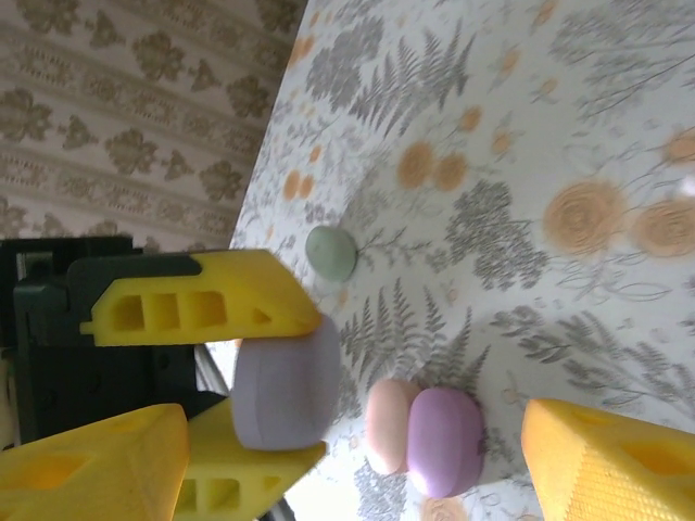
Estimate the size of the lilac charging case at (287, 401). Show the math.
Physical span ≈ 3.1 cm
Edges: (283, 339), (291, 448)
Apparent span = √((291 − 283)² + (448 − 339)²) = 109 px
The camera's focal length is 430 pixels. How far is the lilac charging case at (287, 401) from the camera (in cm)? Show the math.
Distance = focal length × physical span / apparent span = 430 × 3.1 / 109 = 12.2 cm
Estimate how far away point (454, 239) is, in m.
0.29
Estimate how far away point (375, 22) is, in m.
0.44
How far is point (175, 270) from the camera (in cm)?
11.9
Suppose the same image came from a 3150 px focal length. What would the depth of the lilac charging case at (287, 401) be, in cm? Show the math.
Distance = focal length × physical span / apparent span = 3150 × 3.1 / 109 = 89.6 cm
